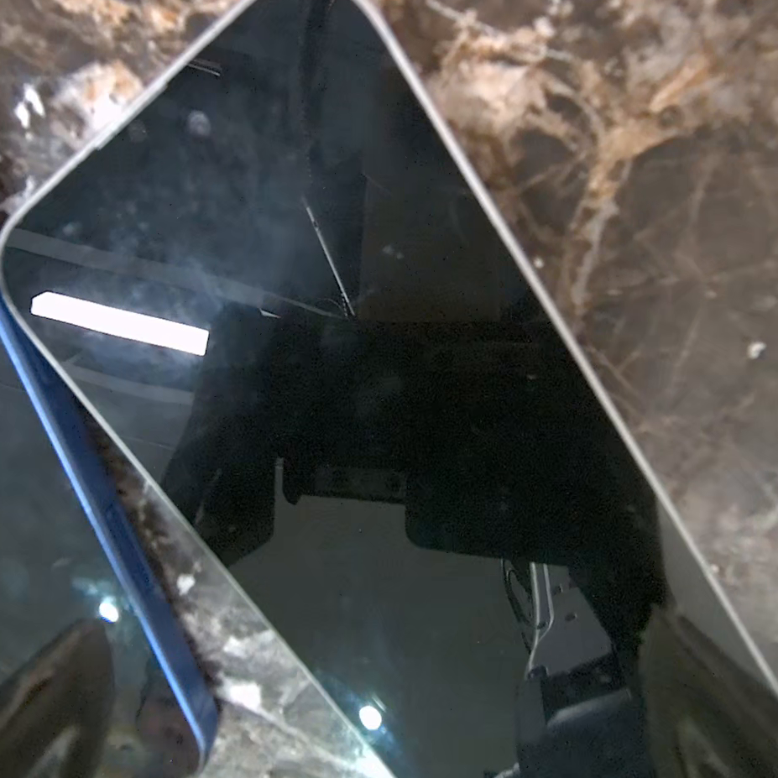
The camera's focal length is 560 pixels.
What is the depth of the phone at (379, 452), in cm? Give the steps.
Physical size ≈ 7.0 cm
Opposite edges: (230, 571), (556, 313)
Apparent size = √((556 − 230)² + (571 − 313)²) = 416 px
Distance = focal length × physical size ÷ apparent size = 560 × 7.0 ÷ 416 = 9.4 cm
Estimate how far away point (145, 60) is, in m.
0.09
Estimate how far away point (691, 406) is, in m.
0.09
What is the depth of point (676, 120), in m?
0.08
